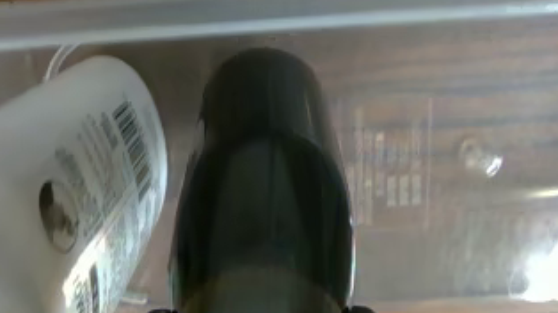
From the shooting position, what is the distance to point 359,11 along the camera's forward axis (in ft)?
0.574

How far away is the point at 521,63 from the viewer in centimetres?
18.0

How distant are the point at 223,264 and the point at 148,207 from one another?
74 millimetres

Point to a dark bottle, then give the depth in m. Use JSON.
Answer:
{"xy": [265, 205], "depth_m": 0.099}

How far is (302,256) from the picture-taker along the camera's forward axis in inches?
3.72

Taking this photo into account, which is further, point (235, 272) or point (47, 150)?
point (47, 150)

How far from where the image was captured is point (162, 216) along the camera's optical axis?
200 mm

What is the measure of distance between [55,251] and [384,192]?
12.0 centimetres

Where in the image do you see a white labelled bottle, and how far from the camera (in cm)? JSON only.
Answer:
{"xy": [34, 205], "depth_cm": 10.2}

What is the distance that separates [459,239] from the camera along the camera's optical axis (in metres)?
0.203

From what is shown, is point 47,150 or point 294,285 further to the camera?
point 47,150

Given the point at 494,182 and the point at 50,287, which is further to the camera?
the point at 494,182

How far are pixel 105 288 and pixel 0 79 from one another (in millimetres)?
95

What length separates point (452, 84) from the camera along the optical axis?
0.183 m

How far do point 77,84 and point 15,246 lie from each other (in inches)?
2.43

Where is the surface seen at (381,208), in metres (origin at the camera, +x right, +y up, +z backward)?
(0.035, -0.018, -0.199)

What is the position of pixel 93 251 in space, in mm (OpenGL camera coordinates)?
(-39, -20, -119)

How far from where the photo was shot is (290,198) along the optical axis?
0.335 ft

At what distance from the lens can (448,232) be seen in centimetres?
20.2
